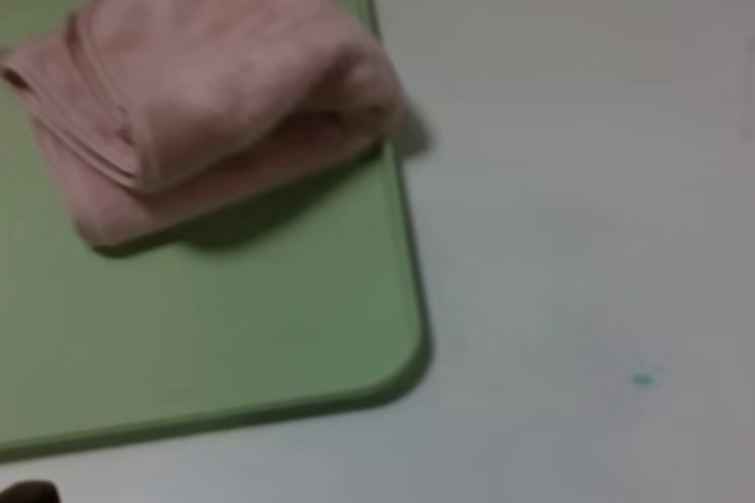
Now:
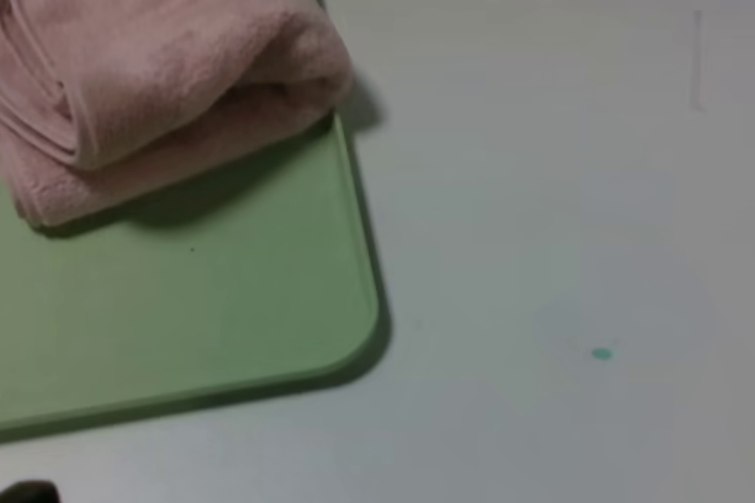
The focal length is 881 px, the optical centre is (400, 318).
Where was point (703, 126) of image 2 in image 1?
[753, 158]
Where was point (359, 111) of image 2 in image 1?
[409, 137]
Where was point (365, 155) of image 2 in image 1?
[413, 180]
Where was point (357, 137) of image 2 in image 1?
[407, 163]
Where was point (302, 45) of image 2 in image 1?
[356, 75]
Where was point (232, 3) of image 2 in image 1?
[289, 34]
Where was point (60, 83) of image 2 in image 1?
[123, 110]
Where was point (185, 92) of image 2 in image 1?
[242, 120]
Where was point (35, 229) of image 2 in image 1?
[94, 248]
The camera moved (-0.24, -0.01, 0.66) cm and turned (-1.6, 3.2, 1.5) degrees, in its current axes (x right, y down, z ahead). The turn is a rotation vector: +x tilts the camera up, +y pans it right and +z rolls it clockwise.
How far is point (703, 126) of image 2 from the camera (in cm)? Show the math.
Match in image 1: (753, 158)
Lens distortion: small
Corrected for the turn = (753, 158) rotated by (1.6, -3.2, -1.5) degrees = (694, 128)
Disparity in x = 694 - 703 = -9 px, too small to triangulate
Estimated depth ≈ 48.5 cm
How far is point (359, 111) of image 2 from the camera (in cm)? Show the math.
Match in image 1: (409, 137)
Lens distortion: small
Corrected for the turn = (409, 137) rotated by (1.6, -3.2, -1.5) degrees = (355, 111)
Disparity in x = 355 - 359 = -4 px, too small to triangulate
Estimated depth ≈ 49.5 cm
